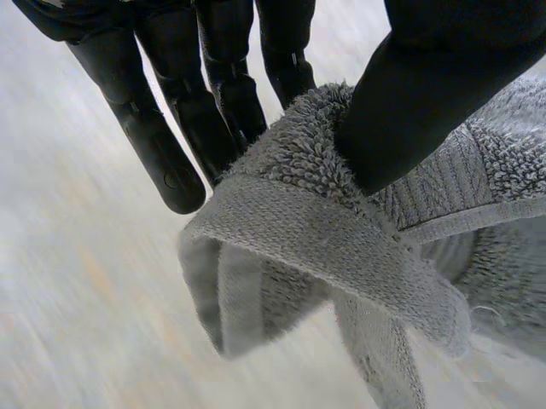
The estimated depth of the spot at [169, 239] from the camera is five hundred fifty-eight millimetres.
The distance between the camera and the spot at [77, 385] comes out to four hundred eighty-one millimetres.
Depth-wise, the spot at [55, 77] exceeds the spot at [352, 379] by one hundred eighty-five millimetres.
